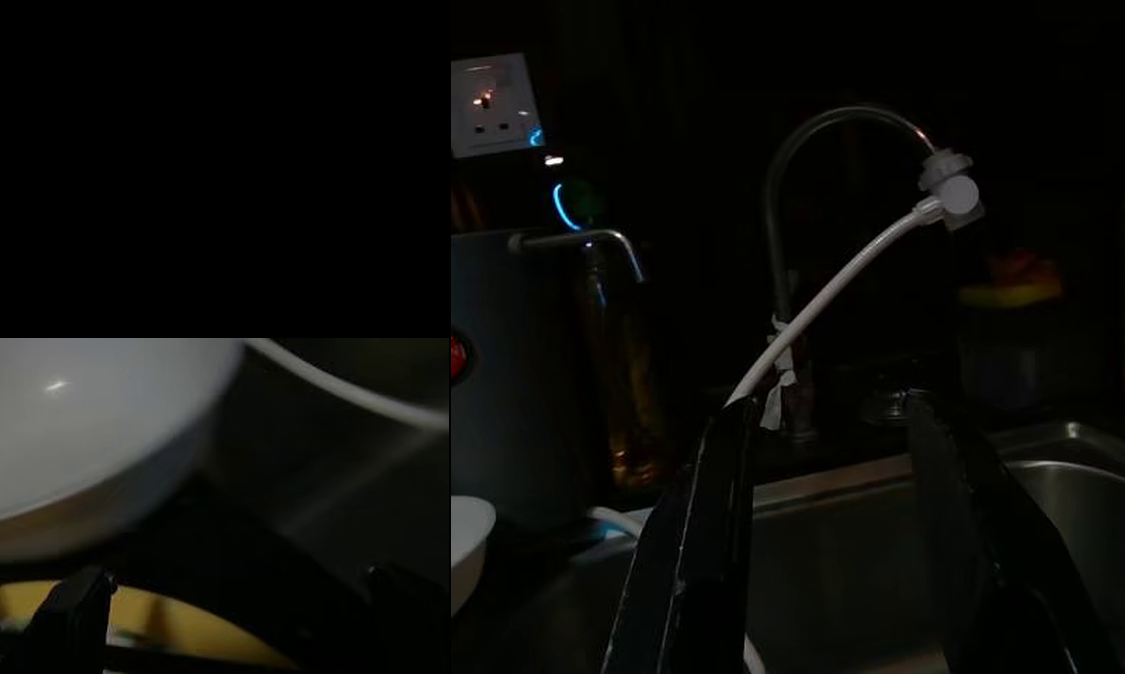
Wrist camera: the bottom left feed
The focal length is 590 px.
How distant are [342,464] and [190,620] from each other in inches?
14.19

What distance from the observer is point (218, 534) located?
0.190 metres

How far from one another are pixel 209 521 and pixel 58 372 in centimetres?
10.9

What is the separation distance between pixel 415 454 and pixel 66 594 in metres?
0.461

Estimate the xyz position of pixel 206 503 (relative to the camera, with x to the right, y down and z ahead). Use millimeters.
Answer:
(-6, -1, 202)

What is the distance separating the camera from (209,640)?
136mm

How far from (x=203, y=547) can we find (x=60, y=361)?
0.397 ft

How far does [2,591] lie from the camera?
14.7 centimetres

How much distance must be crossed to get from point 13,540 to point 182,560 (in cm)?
5.0

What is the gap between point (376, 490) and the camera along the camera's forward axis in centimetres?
48.7

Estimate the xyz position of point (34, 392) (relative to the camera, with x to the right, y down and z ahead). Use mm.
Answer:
(-82, -49, 250)

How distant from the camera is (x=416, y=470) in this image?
499 mm

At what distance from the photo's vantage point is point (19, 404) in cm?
24.6

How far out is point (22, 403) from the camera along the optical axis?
0.810 feet

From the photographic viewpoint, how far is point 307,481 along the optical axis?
18.30 inches

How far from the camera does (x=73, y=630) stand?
0.283 ft

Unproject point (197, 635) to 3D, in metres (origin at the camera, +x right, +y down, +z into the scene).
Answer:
(-0.006, 0.030, 0.136)
